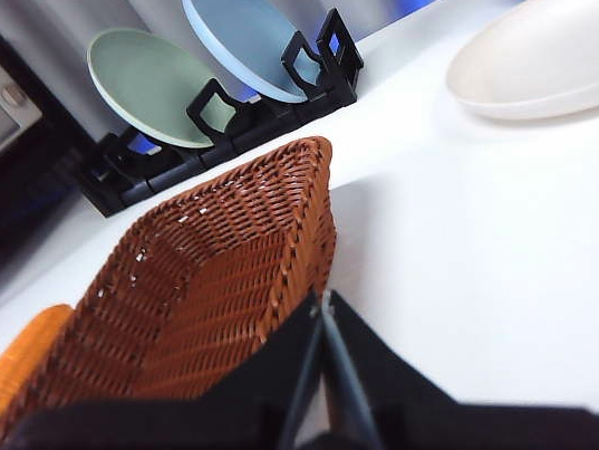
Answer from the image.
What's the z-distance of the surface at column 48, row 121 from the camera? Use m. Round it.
0.89 metres.

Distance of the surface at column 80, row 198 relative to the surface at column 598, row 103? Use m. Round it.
Straight line: 0.83 metres.

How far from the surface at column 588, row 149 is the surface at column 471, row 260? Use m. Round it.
Approximately 0.10 metres.

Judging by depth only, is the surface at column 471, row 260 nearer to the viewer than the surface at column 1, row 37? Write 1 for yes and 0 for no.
1

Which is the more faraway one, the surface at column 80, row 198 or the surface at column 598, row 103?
That's the surface at column 80, row 198.

